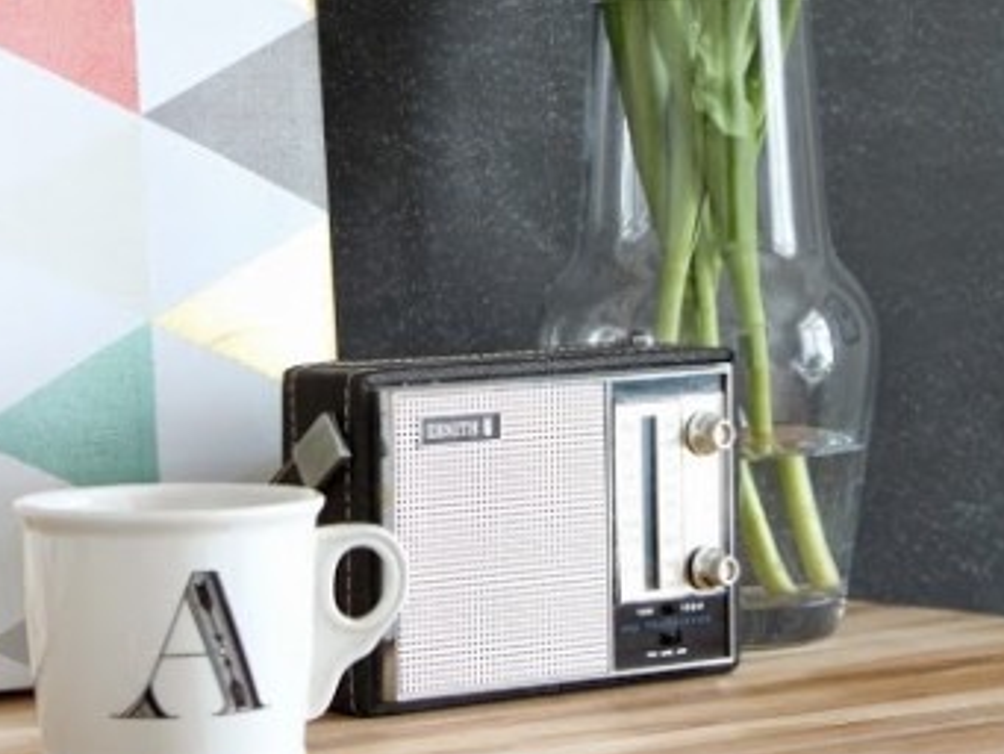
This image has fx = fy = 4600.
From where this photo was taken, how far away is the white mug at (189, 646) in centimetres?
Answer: 138 centimeters.
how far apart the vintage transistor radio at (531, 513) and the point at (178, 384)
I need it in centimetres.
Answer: 16 centimeters.
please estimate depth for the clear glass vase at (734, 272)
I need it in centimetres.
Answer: 171 centimeters.
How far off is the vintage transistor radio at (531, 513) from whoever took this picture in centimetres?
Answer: 160 centimeters.
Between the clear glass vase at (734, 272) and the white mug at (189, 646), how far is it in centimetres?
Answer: 40 centimeters.
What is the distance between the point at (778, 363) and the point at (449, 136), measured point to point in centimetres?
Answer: 18 centimeters.
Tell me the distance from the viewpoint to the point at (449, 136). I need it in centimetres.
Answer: 183 centimeters.
